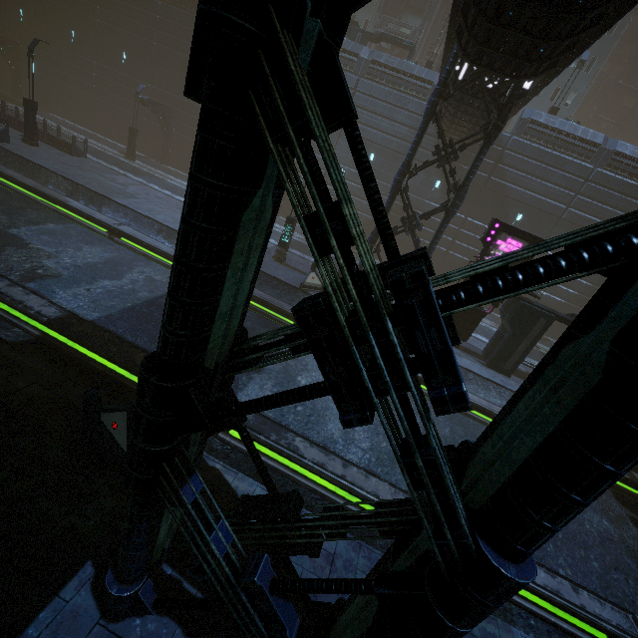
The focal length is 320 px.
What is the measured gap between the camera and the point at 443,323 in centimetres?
164

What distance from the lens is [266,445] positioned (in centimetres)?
730

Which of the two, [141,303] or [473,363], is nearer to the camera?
[141,303]

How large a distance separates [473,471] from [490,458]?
0.21m

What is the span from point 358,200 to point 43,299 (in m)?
23.4

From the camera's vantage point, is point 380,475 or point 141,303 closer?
point 380,475

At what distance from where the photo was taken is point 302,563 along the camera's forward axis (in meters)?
5.00

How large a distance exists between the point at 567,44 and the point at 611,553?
1463 cm

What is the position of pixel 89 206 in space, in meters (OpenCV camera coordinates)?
(-11.86, -5.79, 16.47)

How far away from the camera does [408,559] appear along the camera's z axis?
297cm

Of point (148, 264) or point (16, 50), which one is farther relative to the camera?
point (16, 50)

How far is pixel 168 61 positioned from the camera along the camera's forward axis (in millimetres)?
27797

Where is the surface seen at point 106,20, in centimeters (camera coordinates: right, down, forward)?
(-1863, -2613, 2792)

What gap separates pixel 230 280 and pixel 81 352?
8.15 meters

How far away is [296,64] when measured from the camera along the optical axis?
151cm

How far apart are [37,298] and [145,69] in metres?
30.7

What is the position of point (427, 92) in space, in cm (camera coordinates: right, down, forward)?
(799, -1676, 2358)

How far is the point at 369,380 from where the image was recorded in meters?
1.84

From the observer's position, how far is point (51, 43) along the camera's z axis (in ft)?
98.7

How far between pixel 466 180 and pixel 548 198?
15.6 m

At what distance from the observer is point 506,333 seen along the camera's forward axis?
15.1 meters

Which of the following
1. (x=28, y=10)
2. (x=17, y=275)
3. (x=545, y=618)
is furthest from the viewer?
(x=28, y=10)

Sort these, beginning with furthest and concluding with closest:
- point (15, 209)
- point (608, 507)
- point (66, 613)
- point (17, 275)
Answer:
point (15, 209), point (608, 507), point (17, 275), point (66, 613)
